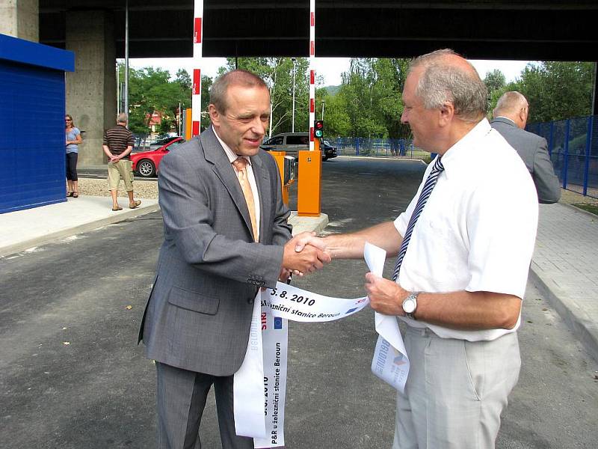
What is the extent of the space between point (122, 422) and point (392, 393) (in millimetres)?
1791

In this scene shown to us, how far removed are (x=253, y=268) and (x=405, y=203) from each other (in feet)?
47.6

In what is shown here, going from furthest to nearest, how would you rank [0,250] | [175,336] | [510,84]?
[510,84] → [0,250] → [175,336]

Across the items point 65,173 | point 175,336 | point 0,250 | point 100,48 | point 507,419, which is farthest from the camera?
point 100,48

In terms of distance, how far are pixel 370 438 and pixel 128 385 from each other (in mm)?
1777

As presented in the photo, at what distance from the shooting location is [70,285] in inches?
284

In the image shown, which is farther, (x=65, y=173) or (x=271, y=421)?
(x=65, y=173)

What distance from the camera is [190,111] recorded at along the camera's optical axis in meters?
9.08

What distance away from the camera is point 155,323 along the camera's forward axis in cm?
253

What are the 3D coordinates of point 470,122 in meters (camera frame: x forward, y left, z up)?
(2.01, -0.55, 0.33)

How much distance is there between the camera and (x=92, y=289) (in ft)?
23.0

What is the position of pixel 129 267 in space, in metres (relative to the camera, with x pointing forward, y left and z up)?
(8.17, 2.21, -0.56)

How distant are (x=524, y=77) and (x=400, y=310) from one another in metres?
66.3

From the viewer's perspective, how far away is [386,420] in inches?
154

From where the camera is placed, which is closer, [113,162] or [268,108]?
[268,108]

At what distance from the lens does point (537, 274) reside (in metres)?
7.70

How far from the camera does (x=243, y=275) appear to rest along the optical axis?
2.33 meters

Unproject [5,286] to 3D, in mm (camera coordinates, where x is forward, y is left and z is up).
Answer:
(7129, 3336, -701)

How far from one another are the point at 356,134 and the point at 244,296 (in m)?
68.6

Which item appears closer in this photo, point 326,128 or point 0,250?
point 0,250

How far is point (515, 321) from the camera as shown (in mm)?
1914

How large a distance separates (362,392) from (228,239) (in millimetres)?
2357

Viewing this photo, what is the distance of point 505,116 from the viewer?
534 cm
